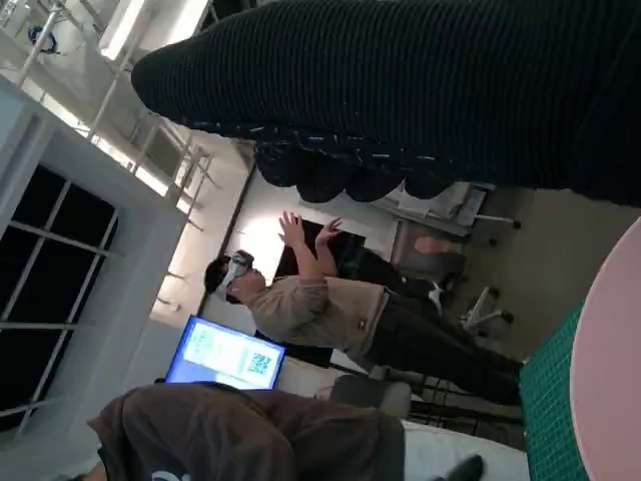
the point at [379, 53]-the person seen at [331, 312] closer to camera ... point at [379, 53]
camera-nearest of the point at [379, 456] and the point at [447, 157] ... point at [447, 157]
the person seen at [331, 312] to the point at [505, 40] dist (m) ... 1.403
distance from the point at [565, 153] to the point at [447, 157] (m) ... 0.019
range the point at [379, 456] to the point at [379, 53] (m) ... 0.732
